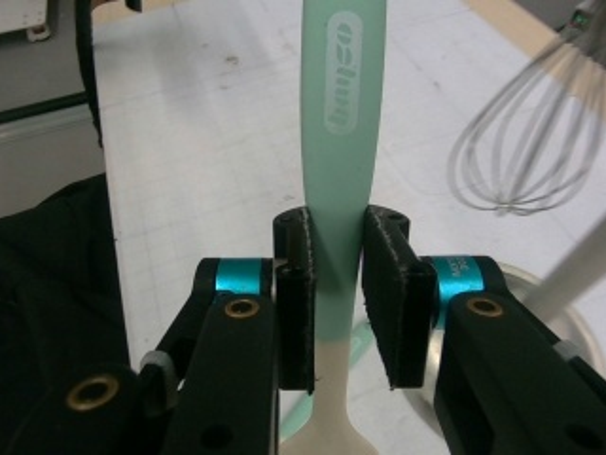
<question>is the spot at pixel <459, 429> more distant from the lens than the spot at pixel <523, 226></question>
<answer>No.</answer>
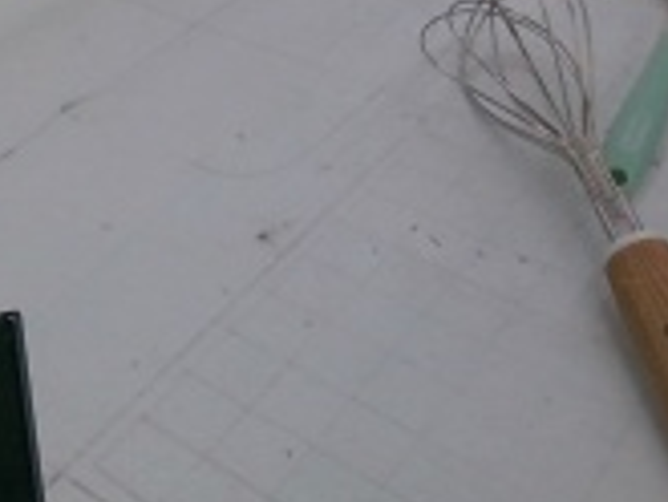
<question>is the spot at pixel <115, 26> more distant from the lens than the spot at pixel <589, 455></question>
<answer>Yes.</answer>
